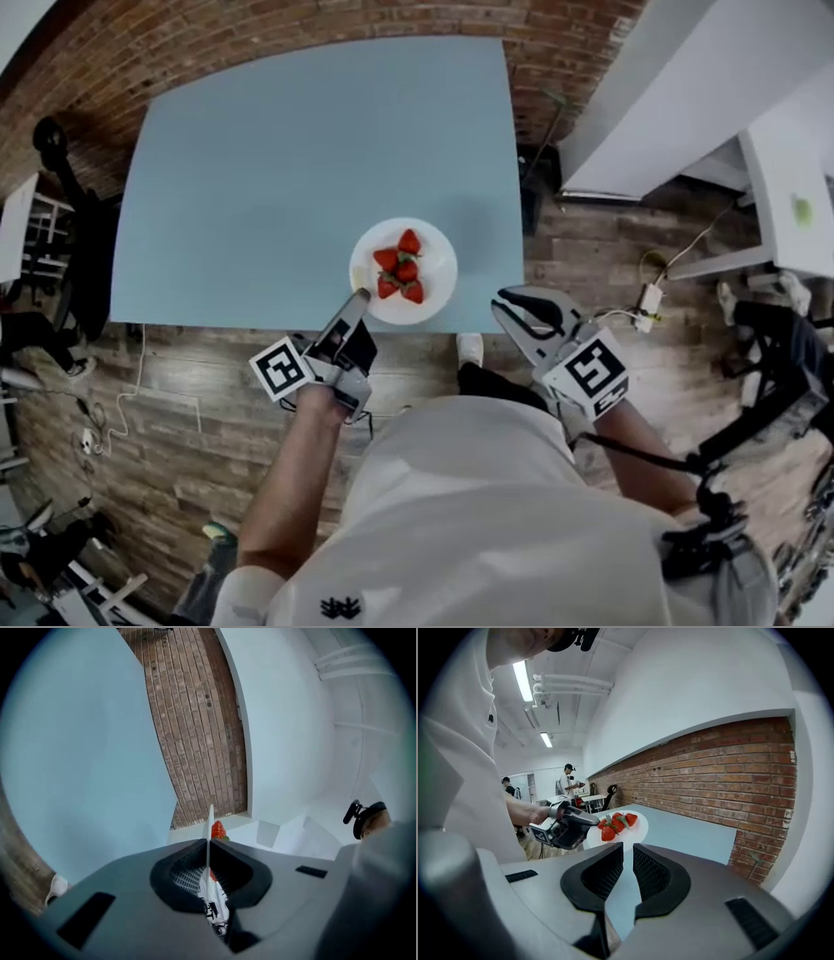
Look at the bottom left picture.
What is the distance between the camera and the spot at (208, 716)?
A) 2432 mm B) 1205 mm C) 597 mm
C

Of the two, the spot at (279, 808) and the spot at (161, 724), which is closest to the camera?
A) the spot at (161, 724) B) the spot at (279, 808)
A

Checking: how far is the spot at (208, 716) from the spot at (285, 827)?
A) 2553 mm B) 5551 mm C) 1174 mm D) 12070 mm
C

Give an estimate of the distance between the spot at (169, 727) and the spot at (161, 724).
A) 38 mm B) 62 mm
B

What's the length of the vector from the spot at (274, 787) to the spot at (279, 808)?
A) 536 mm B) 309 mm
B

Camera distance of the spot at (274, 787)?
A) 1442 mm B) 796 mm
B

What depth does the camera see the spot at (169, 727) at?
A) 917 mm B) 241 mm C) 377 mm D) 588 mm
D

Compute the depth of the spot at (188, 754) in camera coordinates.
A) 696 mm B) 1511 mm
A

